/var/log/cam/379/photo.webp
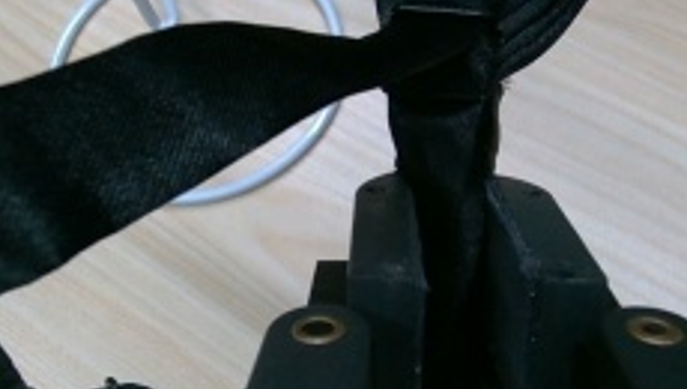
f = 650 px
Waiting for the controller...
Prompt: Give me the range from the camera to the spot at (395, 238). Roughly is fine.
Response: The camera is 8cm from the spot at (395, 238).

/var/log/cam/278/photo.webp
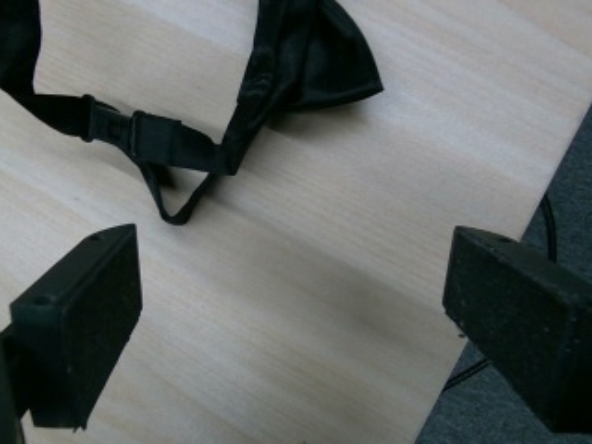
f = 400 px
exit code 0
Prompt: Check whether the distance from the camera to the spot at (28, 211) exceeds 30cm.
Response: no

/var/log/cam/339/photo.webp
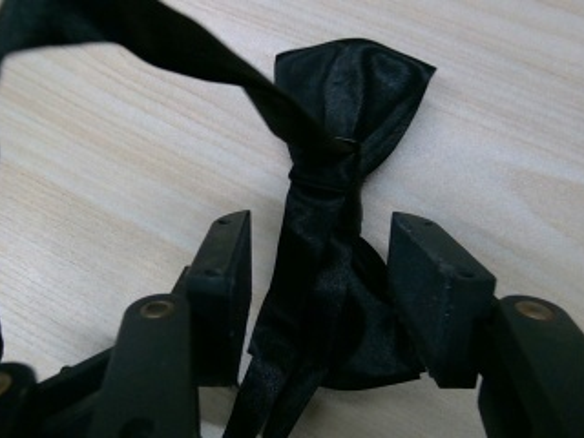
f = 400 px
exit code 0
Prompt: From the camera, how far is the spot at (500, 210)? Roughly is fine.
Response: Roughly 12cm from the viewpoint.

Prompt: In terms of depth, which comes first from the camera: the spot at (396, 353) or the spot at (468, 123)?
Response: Looks like the spot at (396, 353).

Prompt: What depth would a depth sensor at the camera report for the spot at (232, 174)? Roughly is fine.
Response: Around 13cm.

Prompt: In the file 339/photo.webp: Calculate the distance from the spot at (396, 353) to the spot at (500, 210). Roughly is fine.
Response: Just about 6cm.

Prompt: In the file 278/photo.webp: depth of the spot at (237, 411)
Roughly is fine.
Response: Somewhere near 14cm.

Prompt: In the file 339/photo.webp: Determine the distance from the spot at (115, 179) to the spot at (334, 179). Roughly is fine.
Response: Estimated: 8cm.

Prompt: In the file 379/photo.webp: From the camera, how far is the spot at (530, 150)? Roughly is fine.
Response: Maybe 27cm.

